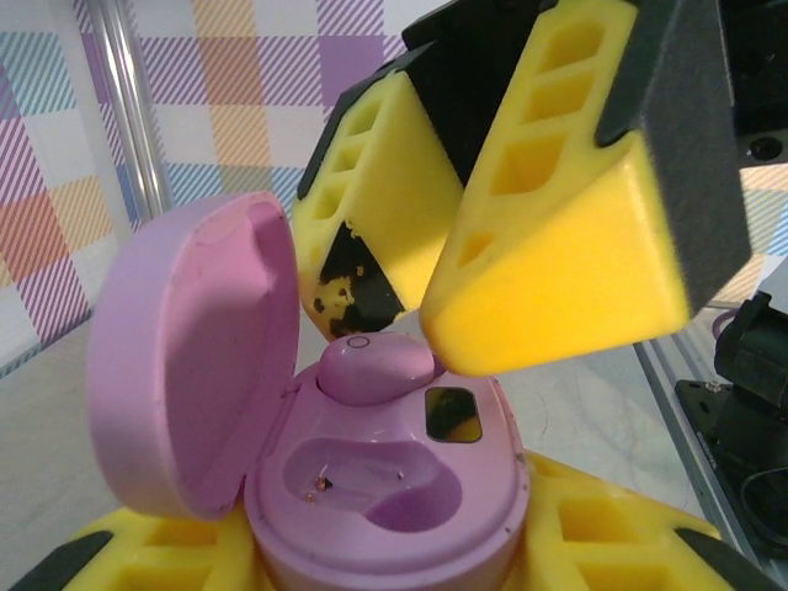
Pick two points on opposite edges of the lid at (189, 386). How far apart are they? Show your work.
True size ≈ 3.8 cm
Edge pixels: (180, 515), (204, 200)
Apparent size = √((204 - 180)² + (515 - 200)²) = 316 px
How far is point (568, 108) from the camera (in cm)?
7.5
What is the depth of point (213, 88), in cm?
69.6
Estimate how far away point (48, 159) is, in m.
0.608
